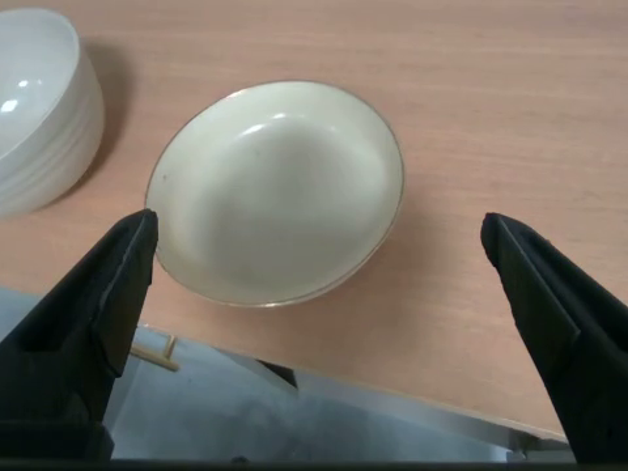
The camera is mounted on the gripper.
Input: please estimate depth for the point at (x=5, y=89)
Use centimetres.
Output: About 34.3 centimetres
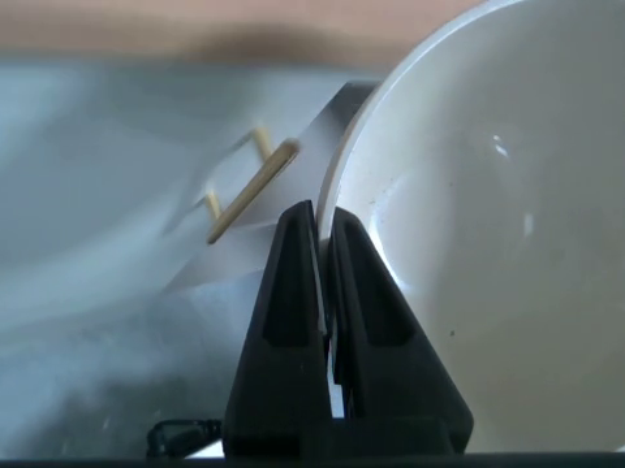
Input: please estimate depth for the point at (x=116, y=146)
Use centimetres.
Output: About 18.3 centimetres
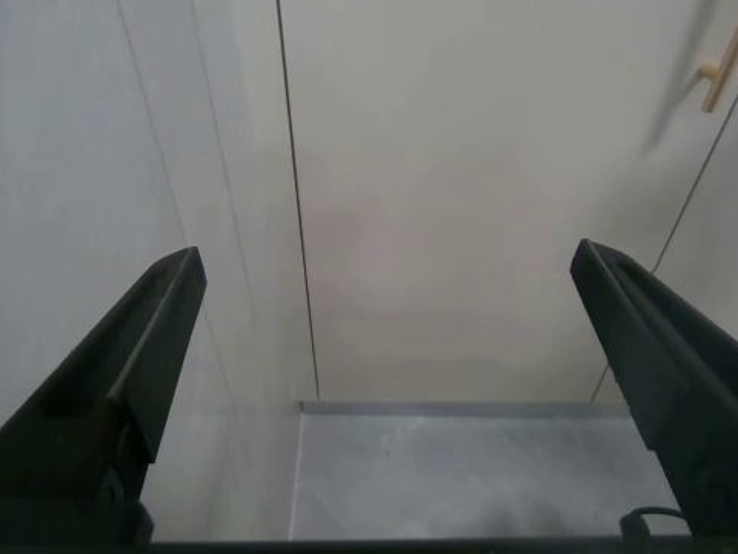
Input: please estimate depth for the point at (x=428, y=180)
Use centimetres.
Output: About 48.0 centimetres
